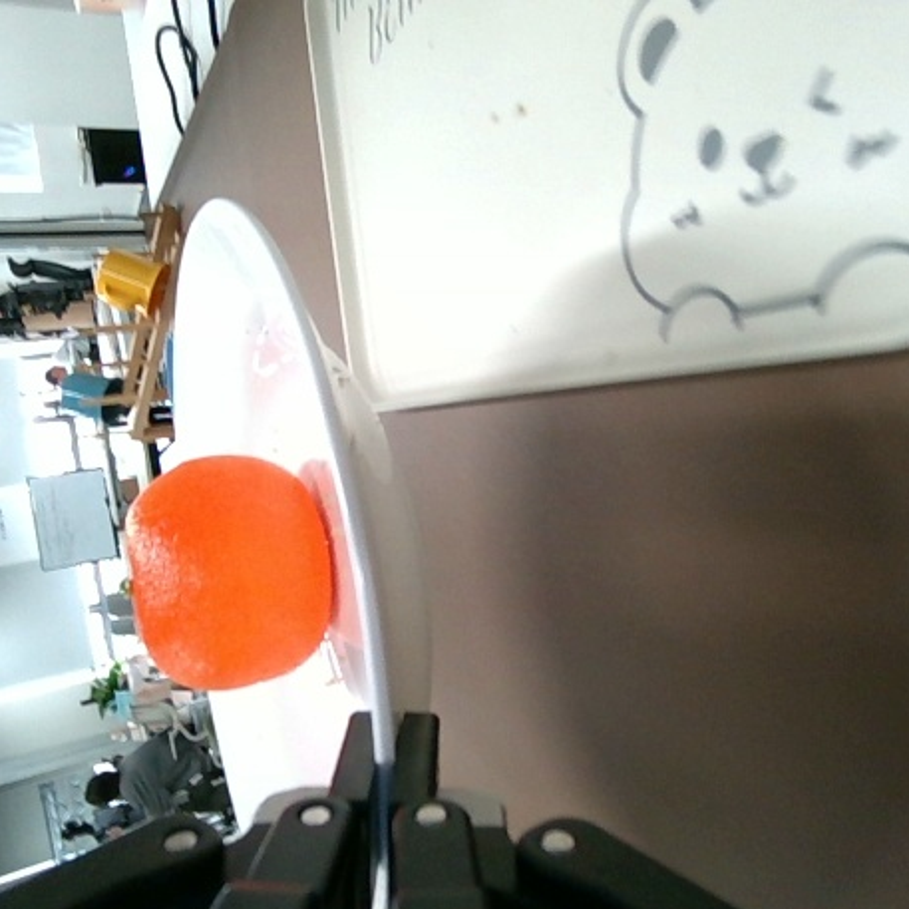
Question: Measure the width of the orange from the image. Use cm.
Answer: 5.4

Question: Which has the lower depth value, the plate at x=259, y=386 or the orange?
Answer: orange

